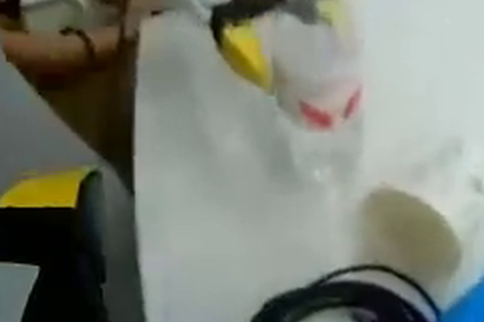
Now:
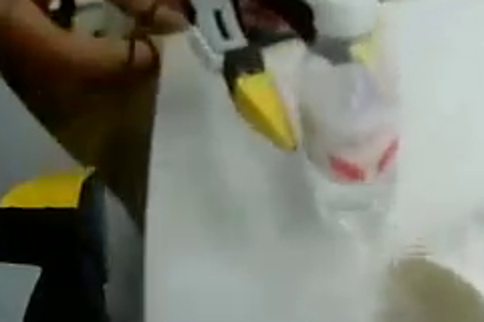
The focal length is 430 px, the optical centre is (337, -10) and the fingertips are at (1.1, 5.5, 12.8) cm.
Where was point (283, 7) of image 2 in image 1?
out of view
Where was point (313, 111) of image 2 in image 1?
[284, 64]
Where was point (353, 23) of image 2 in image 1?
out of view
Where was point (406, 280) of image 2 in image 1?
[376, 213]
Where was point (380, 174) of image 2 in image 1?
[346, 120]
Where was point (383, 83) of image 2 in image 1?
[347, 42]
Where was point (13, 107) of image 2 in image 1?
[15, 81]
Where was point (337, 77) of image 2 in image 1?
[306, 33]
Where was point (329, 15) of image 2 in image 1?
out of view
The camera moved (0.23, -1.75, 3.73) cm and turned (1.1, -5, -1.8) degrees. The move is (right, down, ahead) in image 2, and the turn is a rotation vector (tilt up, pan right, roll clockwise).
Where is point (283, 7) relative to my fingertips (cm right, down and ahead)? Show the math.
Match in image 1: out of view, so can't triangulate
Estimated depth ≈ 30.7 cm
Right of the camera = (x - centre x) * depth / focal length = (283 - 337) * 30.7 / 430 = -3.9 cm
Down from the camera = (y - centre y) * depth / focal length = (7 - (-10)) * 30.7 / 430 = 1.2 cm
Offset = (right, down, depth) - fingertips = (-3.9, 1.2, 30.7) - (1.1, 5.5, 12.8) = (-5.0, -4.3, 17.9) cm
Is that point where the fingertips would close? no
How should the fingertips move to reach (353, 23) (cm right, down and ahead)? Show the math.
Match in image 1: out of view, so can't triangulate
Estimated depth ≈ 21.1 cm
Right of the camera = (x - centre x) * depth / focal length = (353 - 337) * 21.1 / 430 = 0.8 cm
Down from the camera = (y - centre y) * depth / focal length = (23 - (-10)) * 21.1 / 430 = 1.6 cm
Offset = (right, down, depth) - fingertips = (0.8, 1.6, 21.1) - (1.1, 5.5, 12.8) = (-0.3, -3.9, 8.3) cm
Is that point where the fingertips would close? no
